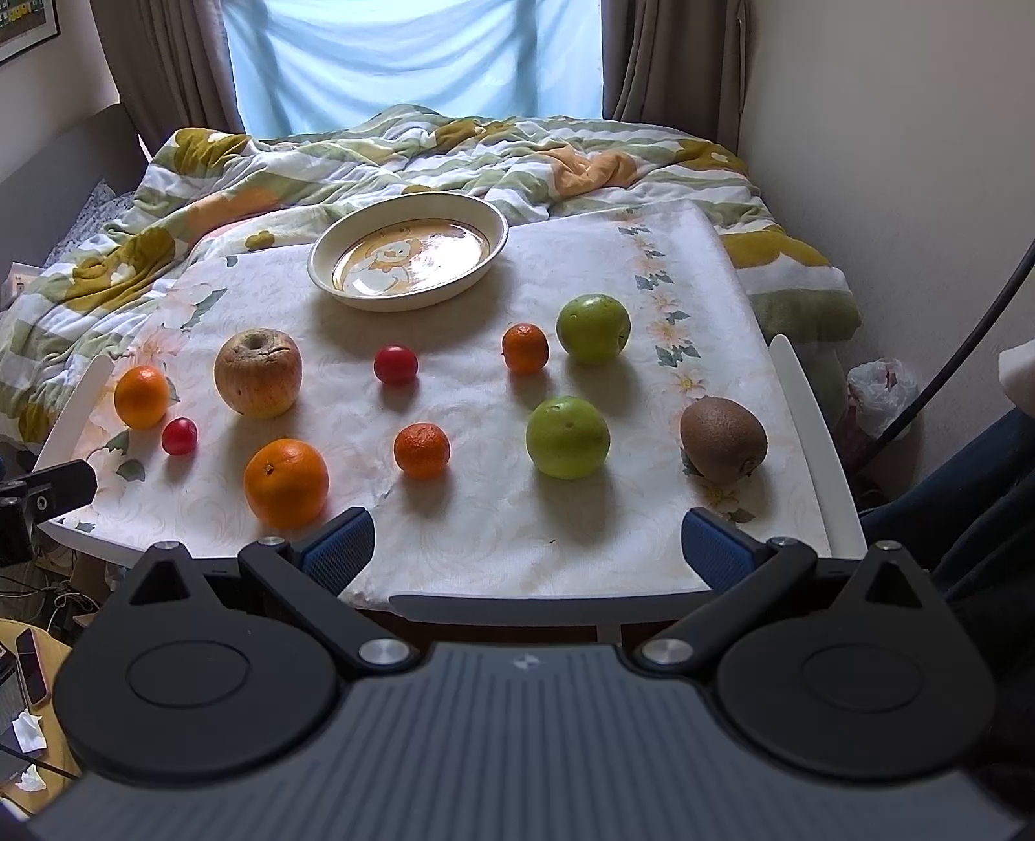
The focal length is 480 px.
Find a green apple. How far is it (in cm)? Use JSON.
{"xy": [566, 436], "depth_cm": 27.1}
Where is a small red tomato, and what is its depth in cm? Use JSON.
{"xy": [393, 363], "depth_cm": 34.0}
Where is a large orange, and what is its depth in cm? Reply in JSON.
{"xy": [285, 477], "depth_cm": 25.5}
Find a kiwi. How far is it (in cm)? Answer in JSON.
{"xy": [724, 439], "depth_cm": 27.4}
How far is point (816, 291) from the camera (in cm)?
56.9
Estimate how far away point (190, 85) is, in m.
1.05
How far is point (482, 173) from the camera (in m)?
0.97
